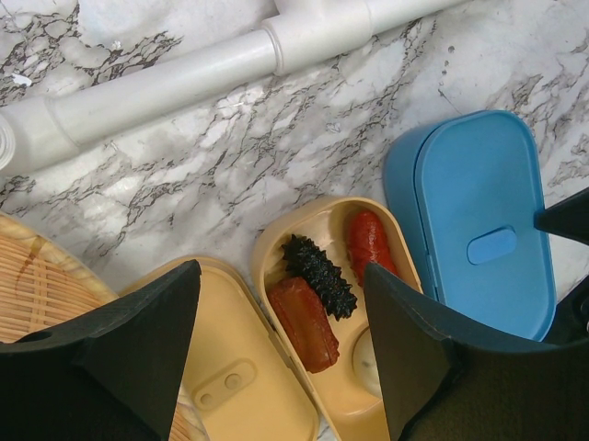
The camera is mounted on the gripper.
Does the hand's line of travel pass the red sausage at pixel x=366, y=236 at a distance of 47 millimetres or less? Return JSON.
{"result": false}
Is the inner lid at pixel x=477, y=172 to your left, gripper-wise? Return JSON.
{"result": false}
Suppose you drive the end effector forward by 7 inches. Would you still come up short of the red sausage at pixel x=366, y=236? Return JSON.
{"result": false}
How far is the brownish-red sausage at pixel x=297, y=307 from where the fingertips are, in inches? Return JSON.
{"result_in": 4.0}
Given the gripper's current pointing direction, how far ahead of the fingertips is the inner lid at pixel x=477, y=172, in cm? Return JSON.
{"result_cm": 10.7}
